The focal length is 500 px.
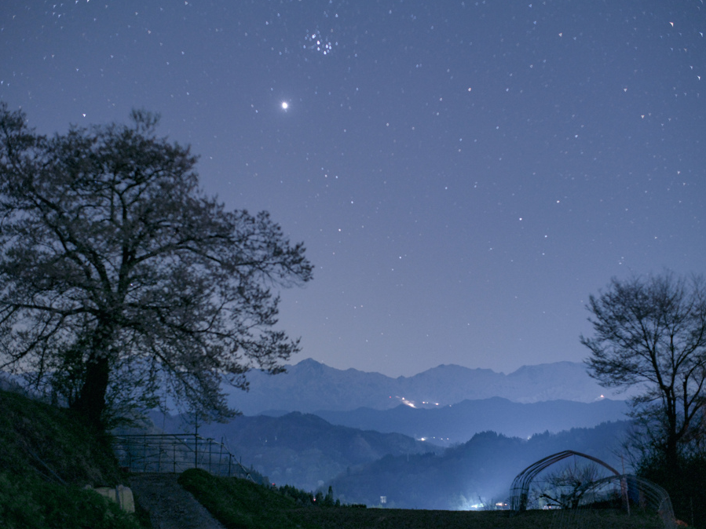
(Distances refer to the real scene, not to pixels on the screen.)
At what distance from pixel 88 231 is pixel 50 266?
1.38 metres

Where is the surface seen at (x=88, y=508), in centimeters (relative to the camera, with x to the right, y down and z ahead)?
(-427, 393, 804)

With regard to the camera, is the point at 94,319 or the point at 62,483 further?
the point at 94,319

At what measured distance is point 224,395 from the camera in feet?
54.7

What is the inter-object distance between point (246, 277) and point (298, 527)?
8.13 metres

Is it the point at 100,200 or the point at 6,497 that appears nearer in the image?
the point at 6,497

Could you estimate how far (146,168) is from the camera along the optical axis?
17.1m

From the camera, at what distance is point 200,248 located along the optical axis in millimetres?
17327

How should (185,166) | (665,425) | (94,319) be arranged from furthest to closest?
1. (665,425)
2. (185,166)
3. (94,319)

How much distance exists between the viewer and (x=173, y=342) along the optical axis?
1510 centimetres

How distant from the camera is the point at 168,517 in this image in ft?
40.3

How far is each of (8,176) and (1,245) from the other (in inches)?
84.6

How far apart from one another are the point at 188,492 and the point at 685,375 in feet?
74.5

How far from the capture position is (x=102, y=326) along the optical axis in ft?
47.2

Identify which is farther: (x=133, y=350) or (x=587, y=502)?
(x=587, y=502)

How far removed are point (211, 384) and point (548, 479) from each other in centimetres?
1555

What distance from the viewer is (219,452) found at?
2164 cm

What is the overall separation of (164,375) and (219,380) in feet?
5.79

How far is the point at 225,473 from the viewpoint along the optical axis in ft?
88.4

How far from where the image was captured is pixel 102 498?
8.66 m

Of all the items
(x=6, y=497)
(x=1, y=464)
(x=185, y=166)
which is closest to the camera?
(x=6, y=497)

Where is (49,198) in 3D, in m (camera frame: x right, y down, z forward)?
(-9.41, -2.05, 15.41)

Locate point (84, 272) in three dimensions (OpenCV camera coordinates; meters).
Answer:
(-7.96, 0.24, 14.75)
